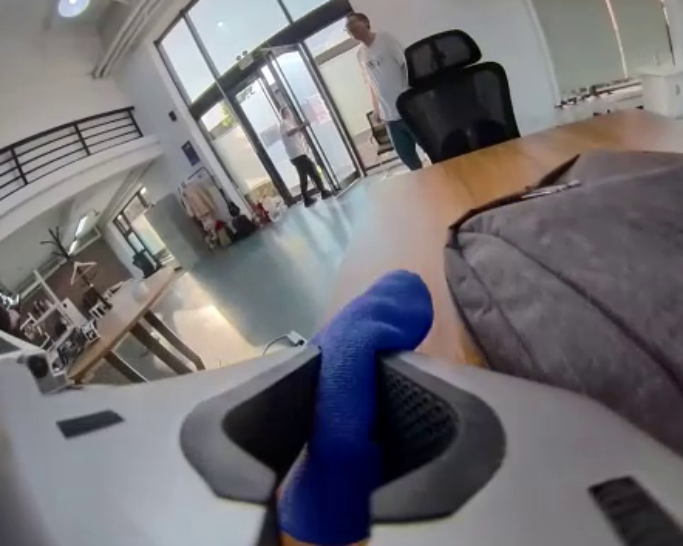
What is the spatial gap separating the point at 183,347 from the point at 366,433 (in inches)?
82.49

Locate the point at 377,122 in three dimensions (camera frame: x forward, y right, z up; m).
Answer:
(3.089, 0.569, 2.280)

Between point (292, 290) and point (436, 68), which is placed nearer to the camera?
point (436, 68)

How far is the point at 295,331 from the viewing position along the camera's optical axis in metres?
1.657

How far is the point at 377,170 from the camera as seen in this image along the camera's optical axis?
3.698 m

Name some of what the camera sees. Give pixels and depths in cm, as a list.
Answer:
- cloth (348, 418): 9.3 cm

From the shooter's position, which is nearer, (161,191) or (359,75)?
(359,75)

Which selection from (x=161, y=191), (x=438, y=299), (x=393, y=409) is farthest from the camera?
(x=161, y=191)

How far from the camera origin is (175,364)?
1.301 m

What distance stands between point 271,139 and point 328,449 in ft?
15.136

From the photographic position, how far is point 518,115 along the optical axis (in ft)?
7.759

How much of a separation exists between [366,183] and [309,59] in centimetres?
224.5

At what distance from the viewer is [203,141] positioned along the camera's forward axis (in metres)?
3.761

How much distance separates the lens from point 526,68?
74.80 inches

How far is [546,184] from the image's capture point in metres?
0.238

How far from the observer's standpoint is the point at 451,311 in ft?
0.886

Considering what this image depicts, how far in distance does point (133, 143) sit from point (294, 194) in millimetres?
3598

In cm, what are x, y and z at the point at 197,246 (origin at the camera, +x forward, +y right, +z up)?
(466.4, -319.6, 49.7)
